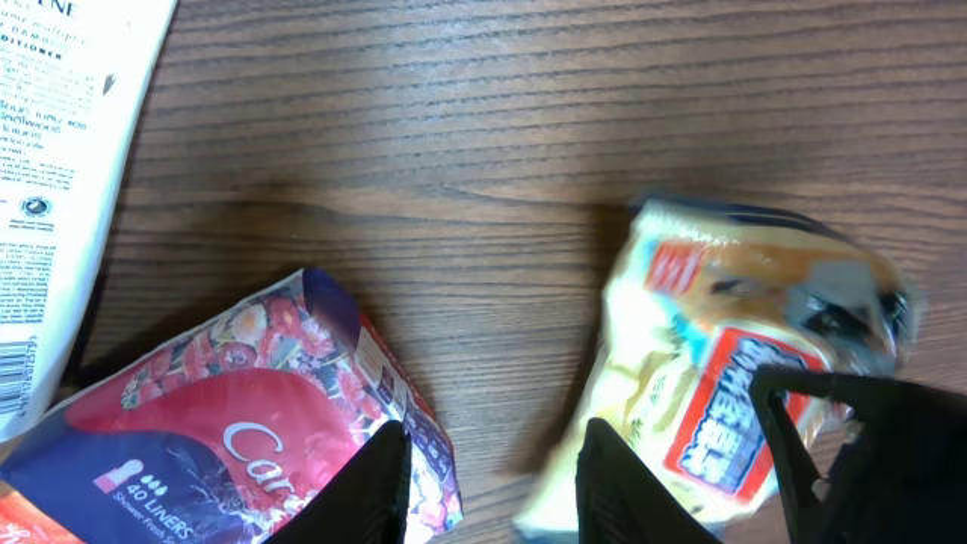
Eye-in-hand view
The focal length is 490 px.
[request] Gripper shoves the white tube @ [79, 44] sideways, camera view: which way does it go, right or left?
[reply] Left.
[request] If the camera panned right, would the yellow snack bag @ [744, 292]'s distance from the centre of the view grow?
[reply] No.
